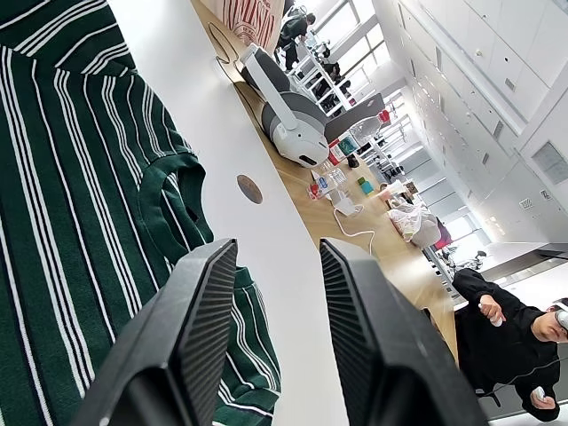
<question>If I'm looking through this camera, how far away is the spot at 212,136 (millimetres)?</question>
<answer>Around 363 millimetres.</answer>
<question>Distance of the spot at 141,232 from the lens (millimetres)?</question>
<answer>It's 195 millimetres away.</answer>
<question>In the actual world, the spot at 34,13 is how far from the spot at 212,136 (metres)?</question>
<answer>Estimated: 0.201 metres.</answer>
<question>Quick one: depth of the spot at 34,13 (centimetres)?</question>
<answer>Around 18.0 centimetres.</answer>
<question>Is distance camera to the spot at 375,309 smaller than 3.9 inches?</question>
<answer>yes</answer>
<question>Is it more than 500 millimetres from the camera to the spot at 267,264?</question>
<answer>no</answer>
